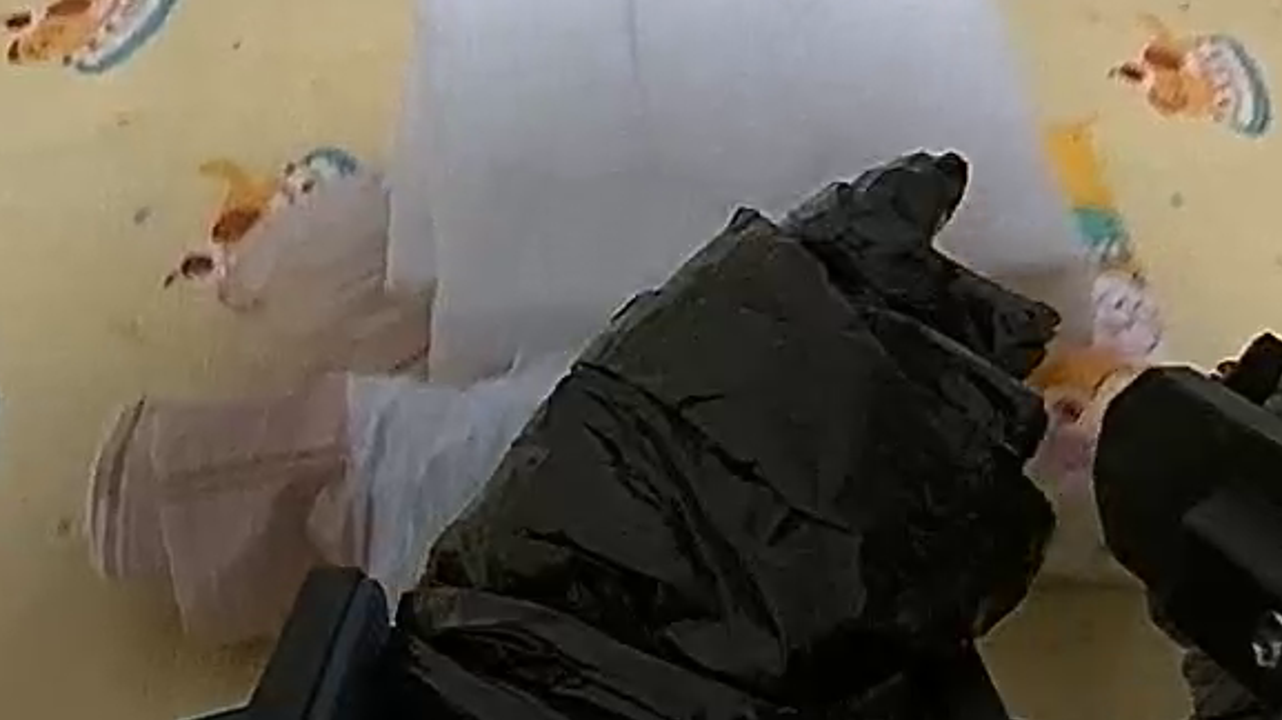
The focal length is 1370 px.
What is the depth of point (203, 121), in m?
0.242
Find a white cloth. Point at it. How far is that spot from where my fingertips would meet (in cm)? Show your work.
Where the fingertips would meet: at (611, 607), depth: about 13.1 cm
White cloth: at (594, 107), depth: about 17.8 cm
Forward = object depth - fingertip depth = 17.8 - 13.1 = 4.7 cm
Right of the fingertips: about -0.2 cm
Down from the fingertips: about -5.3 cm
Distance = sqrt(forward^2 + right^2 + down^2) = sqrt(4.7^2 + (-0.2)^2 + (-5.3)^2) = 7.1 cm
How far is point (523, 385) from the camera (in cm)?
16.2
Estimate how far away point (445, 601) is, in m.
0.103
